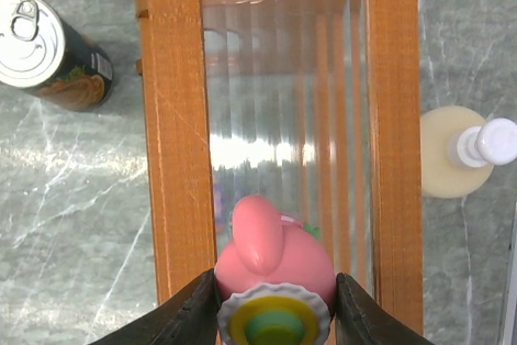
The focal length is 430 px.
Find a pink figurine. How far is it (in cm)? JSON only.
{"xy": [274, 270], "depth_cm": 13.1}
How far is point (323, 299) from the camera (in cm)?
13.2
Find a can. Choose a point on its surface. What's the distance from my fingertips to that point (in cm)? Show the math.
Where the fingertips would meet: pixel (276, 283), depth ≈ 14.9 cm
Can: pixel (25, 47), depth ≈ 34.0 cm
Ahead = object depth − fingertip depth = 34.0 − 14.9 = 19.1 cm
Right of the fingertips ≈ -20.6 cm
Down from the fingertips ≈ -16.3 cm
Total distance = √(ahead² + right² + down²) = √(19.1² + (-20.6)² + (-16.3)²) = 32.5 cm
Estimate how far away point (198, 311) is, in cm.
11.2
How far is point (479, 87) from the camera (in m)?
0.460
